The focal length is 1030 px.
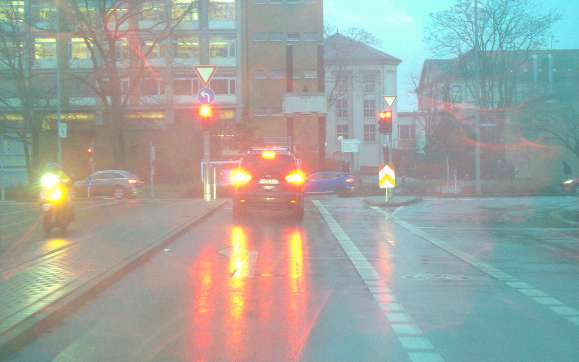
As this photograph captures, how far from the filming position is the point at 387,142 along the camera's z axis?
114 ft

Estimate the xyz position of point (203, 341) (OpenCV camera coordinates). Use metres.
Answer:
(-2.83, 5.51, 34.84)

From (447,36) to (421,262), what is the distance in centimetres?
843

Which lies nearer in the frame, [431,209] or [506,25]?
[506,25]

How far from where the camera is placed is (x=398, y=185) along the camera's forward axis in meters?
34.7

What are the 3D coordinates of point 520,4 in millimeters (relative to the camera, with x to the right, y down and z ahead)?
(6231, -4576, 27588)

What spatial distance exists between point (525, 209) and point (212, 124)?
1168 centimetres

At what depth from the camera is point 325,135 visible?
34828 mm

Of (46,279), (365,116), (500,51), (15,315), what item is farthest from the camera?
(365,116)

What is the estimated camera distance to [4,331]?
811 centimetres

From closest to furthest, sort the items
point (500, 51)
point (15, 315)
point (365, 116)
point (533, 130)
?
point (15, 315)
point (533, 130)
point (500, 51)
point (365, 116)

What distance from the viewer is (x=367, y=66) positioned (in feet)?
114

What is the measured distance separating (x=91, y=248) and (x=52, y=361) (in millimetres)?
8111

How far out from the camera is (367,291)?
34620mm

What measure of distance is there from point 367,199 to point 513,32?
907 cm

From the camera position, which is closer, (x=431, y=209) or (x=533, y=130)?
(x=533, y=130)

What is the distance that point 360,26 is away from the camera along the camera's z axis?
34.4 metres

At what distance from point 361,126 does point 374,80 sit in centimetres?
160

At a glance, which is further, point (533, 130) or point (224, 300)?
point (224, 300)

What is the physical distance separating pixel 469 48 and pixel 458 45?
1.48ft

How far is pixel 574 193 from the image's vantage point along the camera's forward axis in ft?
90.6

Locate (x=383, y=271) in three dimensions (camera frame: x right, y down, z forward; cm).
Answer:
(321, 314, 3458)

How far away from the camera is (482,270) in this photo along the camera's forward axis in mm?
34112
